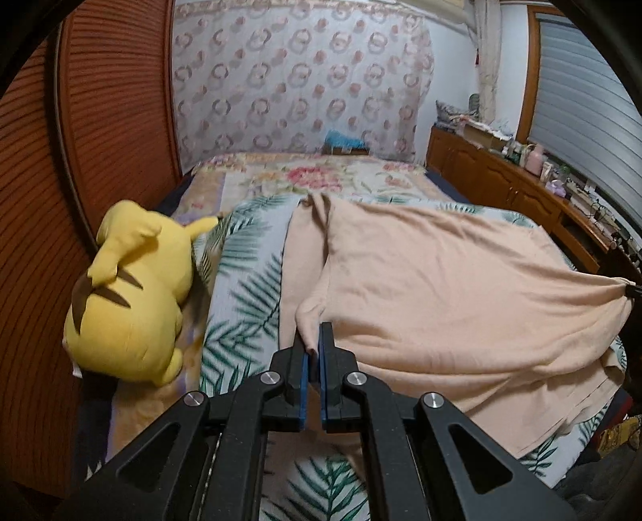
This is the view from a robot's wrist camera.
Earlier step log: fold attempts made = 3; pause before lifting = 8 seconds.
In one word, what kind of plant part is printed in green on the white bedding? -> Leaves
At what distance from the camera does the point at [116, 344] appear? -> 27.0 cm
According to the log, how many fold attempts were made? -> The log says 3 fold attempts were made.
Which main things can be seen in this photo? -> There is a bed with patterned bedding, a yellow plush toy, a peach cloth, a wooden cabinet, a window blind and a black gripper.
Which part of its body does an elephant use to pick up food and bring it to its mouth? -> An elephant uses its trunk to pick up food.
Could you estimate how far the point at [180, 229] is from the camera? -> 49.4 cm
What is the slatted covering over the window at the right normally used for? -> Blocking light and giving privacy
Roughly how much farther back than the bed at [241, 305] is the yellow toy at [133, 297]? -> 11.9 cm
